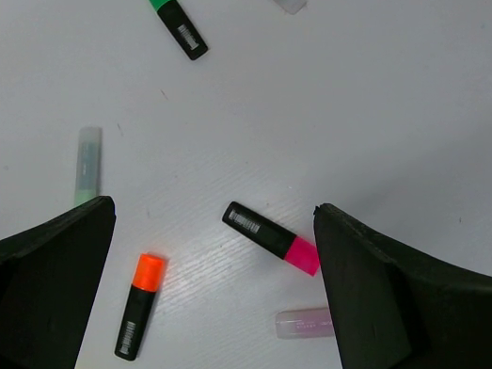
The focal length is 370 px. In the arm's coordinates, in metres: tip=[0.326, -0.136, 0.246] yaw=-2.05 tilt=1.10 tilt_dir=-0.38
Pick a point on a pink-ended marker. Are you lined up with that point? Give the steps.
Pink-ended marker: pixel (267, 233)
Spot straight below the gripper: (263, 230)
Gap right in the picture ≈ 0.003 m
Gap up in the picture ≈ -0.004 m
Picture right, in the arm's axes = (cos(yaw), sin(yaw)) = (cos(-2.05), sin(-2.05)) = (-0.461, -0.887)
Picture up, in the arm's axes = (-sin(yaw), cos(yaw)) = (0.887, -0.461)
Move = gap right × picture right + gap up × picture up = 0.003 × (-0.461, -0.887) + (-0.004) × (0.887, -0.461) = (-0.005, -0.001) m
Goal = tip + move = (0.326, -0.136) + (-0.005, -0.001) = (0.321, -0.137) m
Length of the move = √((-0.005)² + (-0.001)²) = 0.005 m
Lined up (within 0.02 m)? 0.005 < 0.02, so yes
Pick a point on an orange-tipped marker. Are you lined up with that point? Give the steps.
Orange-tipped marker: pixel (150, 266)
Spot straight below the gripper: (263, 230)
Gap right in the picture ≈ -0.116 m
Gap up in the picture ≈ -0.037 m
Picture right, in the arm's axes = (cos(yaw), sin(yaw)) = (cos(-2.05), sin(-2.05)) = (-0.461, -0.887)
Picture up, in the arm's axes = (-sin(yaw), cos(yaw)) = (0.887, -0.461)
Move = gap right × picture right + gap up × picture up = -0.116 × (-0.461, -0.887) + (-0.037) × (0.887, -0.461) = (0.021, 0.120) m
Goal = tip + move = (0.326, -0.136) + (0.021, 0.120) = (0.347, -0.016) m
Length of the move = √(0.021² + 0.120²) = 0.122 m
Lined up (within 0.02 m)? 0.122 ≥ 0.02, so no
